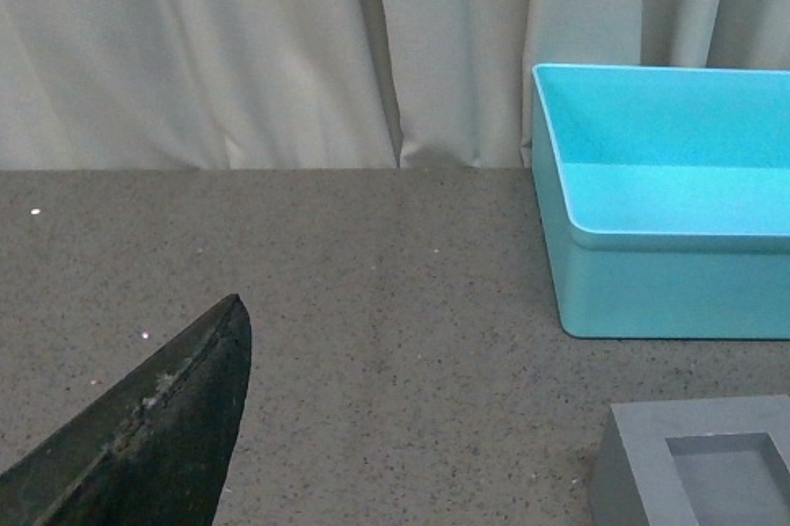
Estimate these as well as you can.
> Would the gripper still be short of the square-recess cube @ [740, 494] after advancing 5 cm in the direction it points? Yes or no?
yes
> The square-recess cube @ [740, 494] is to the right of the end effector, true? Yes or no?
yes
> How much higher or lower than the tool line is the square-recess cube @ [740, 494], as seen by the wrist camera?
I'd say 19.5 cm down.
